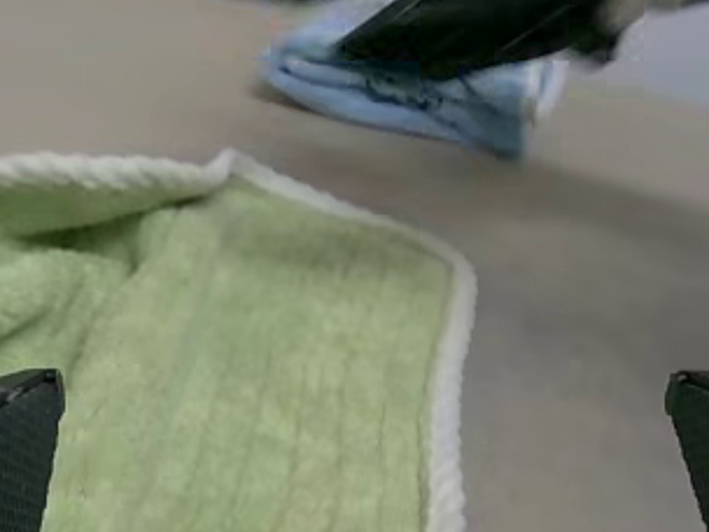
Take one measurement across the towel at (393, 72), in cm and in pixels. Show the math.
True size ~ 13.8 cm
Edges: (282, 38), (538, 118)
Apparent size = sqrt((538 - 282)**2 + (118 - 38)**2) = 268 px
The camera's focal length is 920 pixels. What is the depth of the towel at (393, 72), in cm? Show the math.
Distance from the camera = focal length * true size / apparent size = 920 * 13.8 / 268 = 47.4 cm
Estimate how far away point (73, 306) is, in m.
0.239
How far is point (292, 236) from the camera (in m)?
0.313
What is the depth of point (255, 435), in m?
0.220
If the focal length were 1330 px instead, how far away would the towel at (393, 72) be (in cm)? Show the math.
Distance from the camera = focal length * true size / apparent size = 1330 * 13.8 / 268 = 68.5 cm
